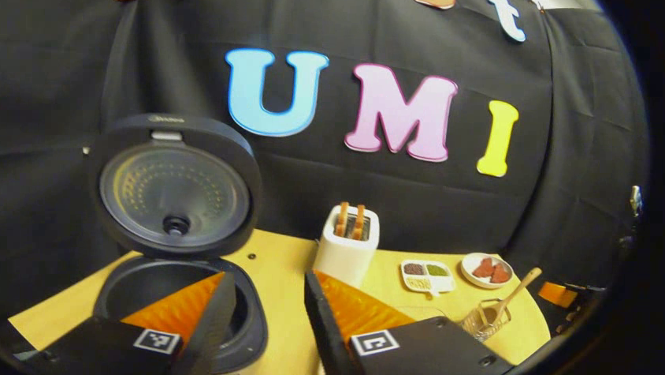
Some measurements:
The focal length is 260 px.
**Question:** Has the spot at pixel (230, 184) got more than 100 mm of space between it and the camera?
**Answer:** yes

**Question:** what depth is the spot at pixel (356, 318) at
Use millimetres. Digits only.
**Answer:** 102

**Question:** For this image, is the spot at pixel (432, 63) less than 400 mm away from the camera?
**Answer:** no

